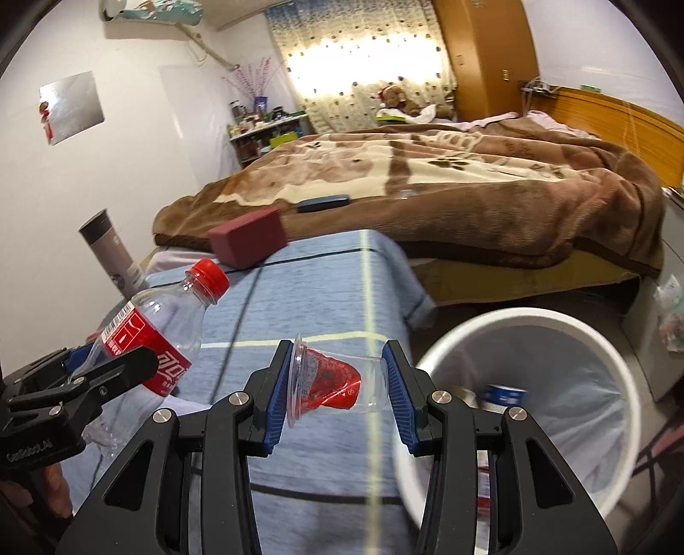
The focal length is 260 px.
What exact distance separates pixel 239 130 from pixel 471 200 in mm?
2291

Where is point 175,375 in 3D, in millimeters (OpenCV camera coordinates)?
(-96, 56, 130)

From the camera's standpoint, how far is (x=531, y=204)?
46.2 centimetres

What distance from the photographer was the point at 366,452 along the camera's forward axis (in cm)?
16.3

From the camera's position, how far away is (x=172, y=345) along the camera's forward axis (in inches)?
5.02

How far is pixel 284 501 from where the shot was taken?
142 millimetres

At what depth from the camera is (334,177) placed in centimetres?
83.3

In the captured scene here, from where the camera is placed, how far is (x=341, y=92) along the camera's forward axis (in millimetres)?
2016

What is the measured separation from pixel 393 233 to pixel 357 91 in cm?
227.0

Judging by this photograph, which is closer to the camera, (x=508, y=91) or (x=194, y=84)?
(x=508, y=91)

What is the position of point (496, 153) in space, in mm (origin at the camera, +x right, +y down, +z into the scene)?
(591, -476, 753)

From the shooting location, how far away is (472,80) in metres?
1.345

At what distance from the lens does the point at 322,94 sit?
2016 mm

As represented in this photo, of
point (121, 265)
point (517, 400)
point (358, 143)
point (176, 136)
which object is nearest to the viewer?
point (517, 400)

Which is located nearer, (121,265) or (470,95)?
(121,265)

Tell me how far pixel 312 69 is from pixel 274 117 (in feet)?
1.999

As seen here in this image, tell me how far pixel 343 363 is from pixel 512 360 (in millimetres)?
232

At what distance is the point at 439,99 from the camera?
1868 millimetres

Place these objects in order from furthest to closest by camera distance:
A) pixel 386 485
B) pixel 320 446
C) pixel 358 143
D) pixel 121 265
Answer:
1. pixel 358 143
2. pixel 121 265
3. pixel 320 446
4. pixel 386 485

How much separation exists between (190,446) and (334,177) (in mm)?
872

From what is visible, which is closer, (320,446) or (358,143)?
(320,446)

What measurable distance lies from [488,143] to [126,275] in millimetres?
1210

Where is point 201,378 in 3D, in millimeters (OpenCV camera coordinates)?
(-148, 105, 252)
